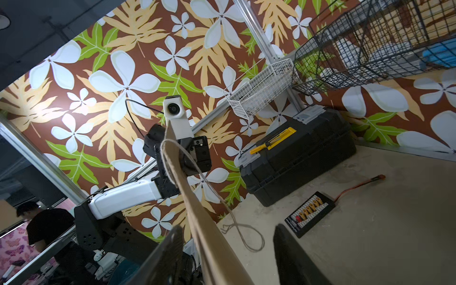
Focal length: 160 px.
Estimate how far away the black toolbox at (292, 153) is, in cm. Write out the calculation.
Real span ≈ 39.8 cm
Edge pixels: (245, 182), (346, 121)
Apparent span = sqrt((346 - 245)^2 + (182 - 121)^2) = 118 px
Distance from the camera = focal length * real span / apparent span = 160 * 39.8 / 118 = 54.0 cm
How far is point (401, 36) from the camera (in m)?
0.35
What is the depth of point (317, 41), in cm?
48.5
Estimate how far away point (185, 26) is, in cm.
67.8
